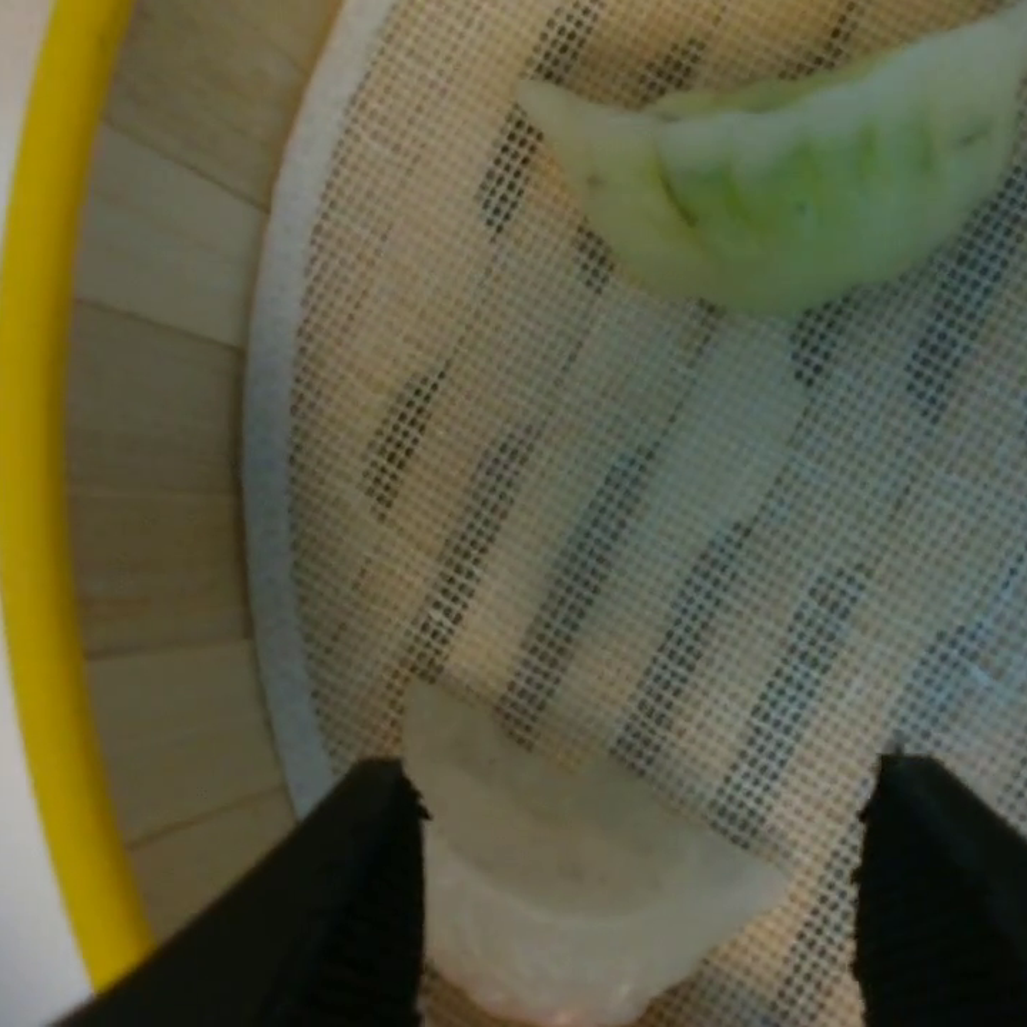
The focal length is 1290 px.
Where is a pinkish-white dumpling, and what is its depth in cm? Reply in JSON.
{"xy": [565, 900], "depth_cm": 13.8}
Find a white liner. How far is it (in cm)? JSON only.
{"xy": [979, 571], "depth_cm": 14.1}
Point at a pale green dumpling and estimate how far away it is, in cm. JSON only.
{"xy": [793, 201], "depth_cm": 12.8}
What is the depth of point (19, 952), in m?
0.19
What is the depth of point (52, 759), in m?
0.12
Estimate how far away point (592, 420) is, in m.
0.15
